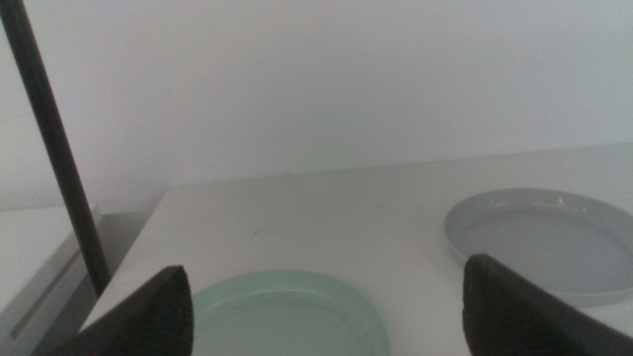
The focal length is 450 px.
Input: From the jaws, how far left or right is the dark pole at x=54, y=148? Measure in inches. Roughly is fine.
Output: It comes to 9 inches to the left.
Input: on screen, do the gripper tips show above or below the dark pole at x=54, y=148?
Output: In the photo, the gripper tips are below the dark pole at x=54, y=148.
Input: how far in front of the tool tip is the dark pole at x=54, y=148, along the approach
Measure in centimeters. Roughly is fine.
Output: Something like 28 centimeters.
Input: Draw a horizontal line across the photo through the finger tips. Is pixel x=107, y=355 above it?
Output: No.
